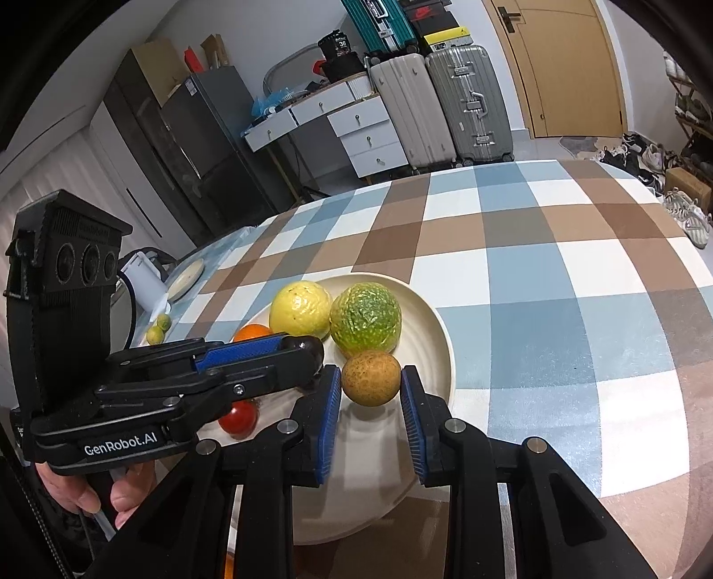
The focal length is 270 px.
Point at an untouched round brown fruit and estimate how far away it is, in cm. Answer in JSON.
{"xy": [370, 374], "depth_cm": 11.5}
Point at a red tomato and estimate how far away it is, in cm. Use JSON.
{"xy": [239, 423], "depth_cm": 16.4}
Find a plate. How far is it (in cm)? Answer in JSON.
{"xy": [189, 276], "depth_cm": 79.0}
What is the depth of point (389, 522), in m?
0.11
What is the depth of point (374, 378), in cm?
11.3
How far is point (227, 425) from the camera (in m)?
0.16
